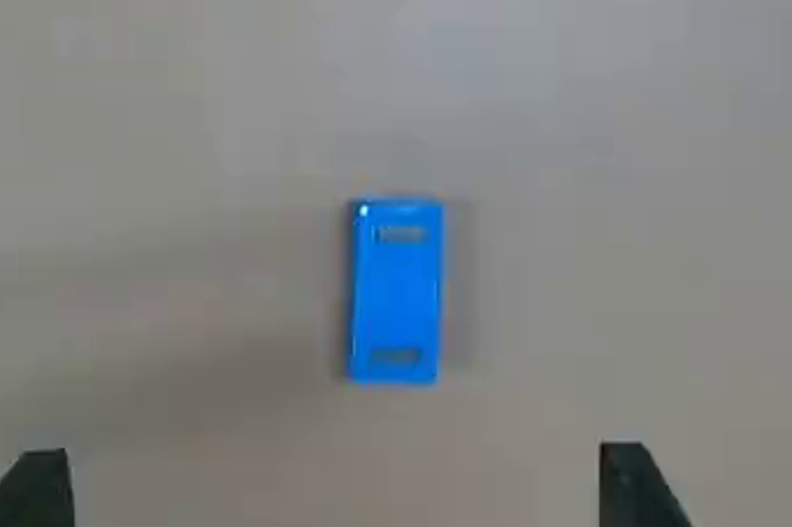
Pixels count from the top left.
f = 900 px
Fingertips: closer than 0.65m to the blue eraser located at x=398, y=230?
Yes
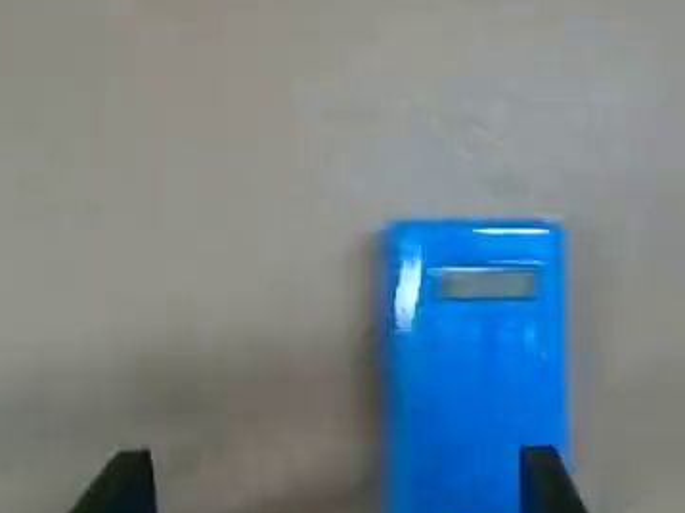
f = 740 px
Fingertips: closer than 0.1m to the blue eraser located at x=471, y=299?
Yes
